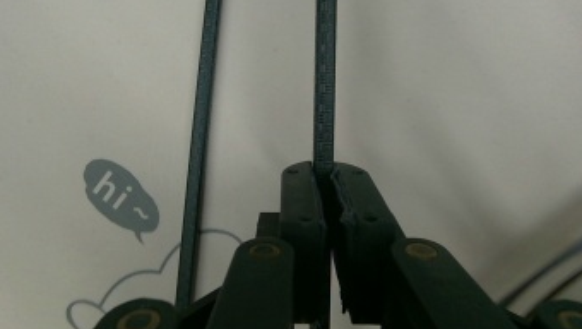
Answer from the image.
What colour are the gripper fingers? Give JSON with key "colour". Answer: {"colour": "black"}
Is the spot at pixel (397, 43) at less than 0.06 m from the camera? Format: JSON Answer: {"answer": false}
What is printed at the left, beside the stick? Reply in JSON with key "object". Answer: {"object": "speech bubble"}
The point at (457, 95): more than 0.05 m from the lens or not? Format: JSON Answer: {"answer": true}
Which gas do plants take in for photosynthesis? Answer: Carbon dioxide
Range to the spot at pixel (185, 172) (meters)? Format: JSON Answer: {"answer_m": 0.129}
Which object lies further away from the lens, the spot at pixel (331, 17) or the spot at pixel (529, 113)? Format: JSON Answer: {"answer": "spot at pixel (529, 113)"}
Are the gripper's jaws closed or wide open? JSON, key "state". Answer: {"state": "closed"}
